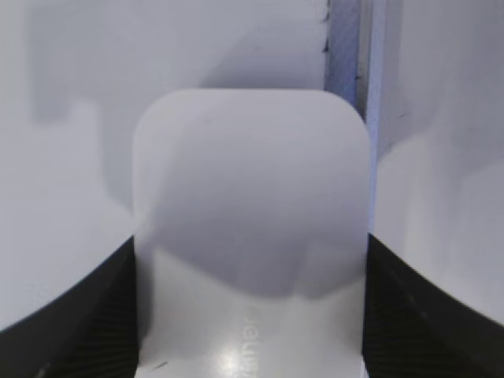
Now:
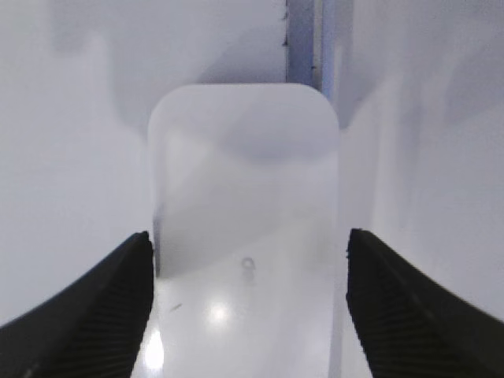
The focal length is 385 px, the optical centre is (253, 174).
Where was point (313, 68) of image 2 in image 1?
[357, 78]
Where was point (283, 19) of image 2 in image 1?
[324, 21]
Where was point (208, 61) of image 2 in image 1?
[232, 68]
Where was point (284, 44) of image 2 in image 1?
[324, 50]
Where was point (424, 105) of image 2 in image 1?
[485, 127]
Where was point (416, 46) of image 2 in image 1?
[478, 58]
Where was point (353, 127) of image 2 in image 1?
[399, 150]
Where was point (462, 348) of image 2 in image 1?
on the gripper
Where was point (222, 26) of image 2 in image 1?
[250, 26]
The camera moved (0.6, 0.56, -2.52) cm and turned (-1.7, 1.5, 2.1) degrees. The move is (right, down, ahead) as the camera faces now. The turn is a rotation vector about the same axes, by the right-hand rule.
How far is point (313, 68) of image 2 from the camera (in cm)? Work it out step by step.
Match in image 1: (357, 78)
Lens distortion: small
Corrected for the turn = (357, 78) rotated by (1.7, -1.5, -2.1) degrees = (343, 63)
Disparity in x = 343 - 313 = 30 px
Pixels from centre = 343 - 253 = 90 px
Depth = (focal length × move right - pixels from centre × move ahead) / disparity = (385 × 0.6 - 90 × (-2.52)) / 30 = (231 - (-226.8)) / 30 = 457.8 / 30 = 15.3 cm
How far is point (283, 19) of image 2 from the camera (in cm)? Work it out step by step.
Match in image 1: (324, 21)
Lens distortion: small
Corrected for the turn = (324, 21) rotated by (1.7, -1.5, -2.1) degrees = (309, 6)
Disparity in x = 309 - 283 = 26 px
Pixels from centre = 309 - 253 = 56 px
Depth = (focal length × move right - pixels from centre × move ahead) / disparity = (385 × 0.6 - 56 × (-2.52)) / 26 = (231 - (-141.12)) / 26 = 372.12 / 26 = 14.3 cm
